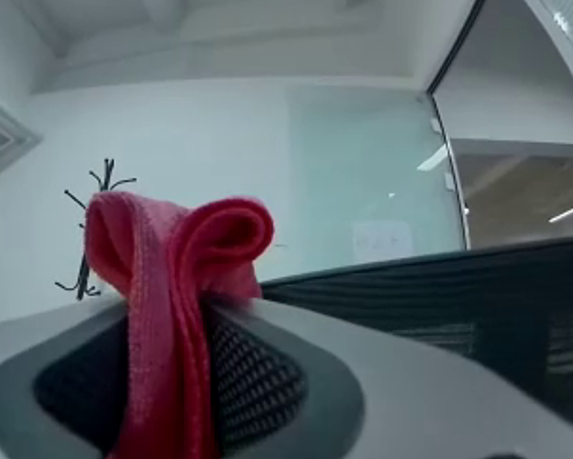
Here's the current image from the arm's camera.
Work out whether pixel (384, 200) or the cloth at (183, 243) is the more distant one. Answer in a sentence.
My answer is pixel (384, 200).
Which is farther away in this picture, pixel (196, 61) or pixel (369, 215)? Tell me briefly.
Probably pixel (196, 61).
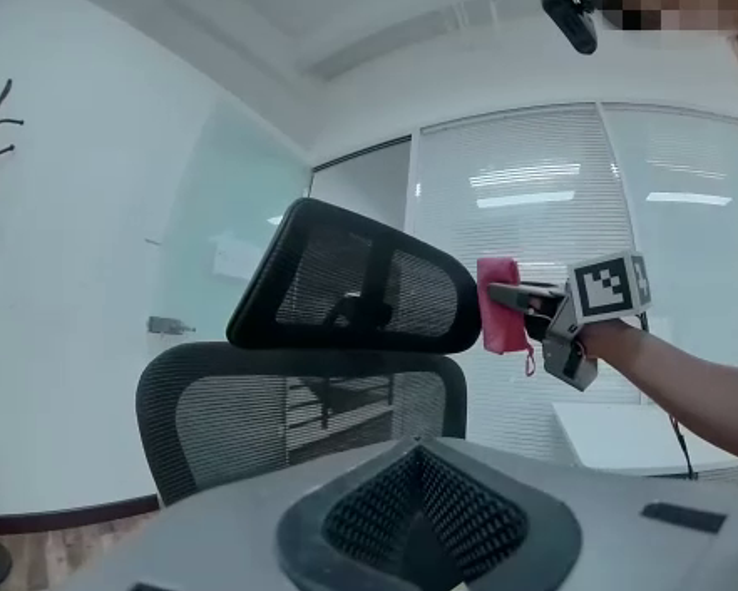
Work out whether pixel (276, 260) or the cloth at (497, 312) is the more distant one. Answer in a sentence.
My answer is the cloth at (497, 312).
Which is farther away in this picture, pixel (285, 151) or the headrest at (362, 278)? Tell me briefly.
Probably pixel (285, 151).
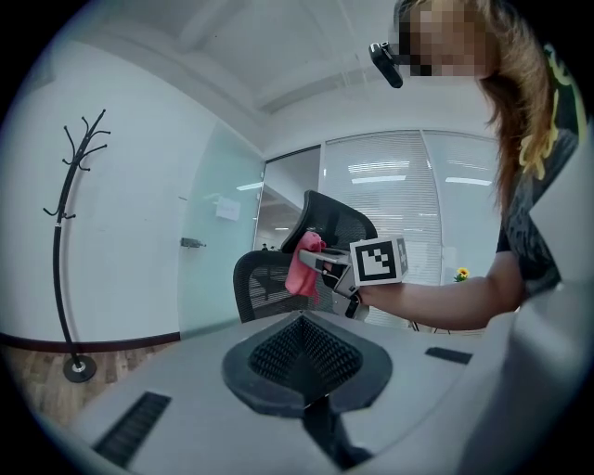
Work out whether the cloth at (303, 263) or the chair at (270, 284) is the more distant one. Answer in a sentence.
My answer is the chair.
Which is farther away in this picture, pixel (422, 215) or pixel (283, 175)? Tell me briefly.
Probably pixel (283, 175).
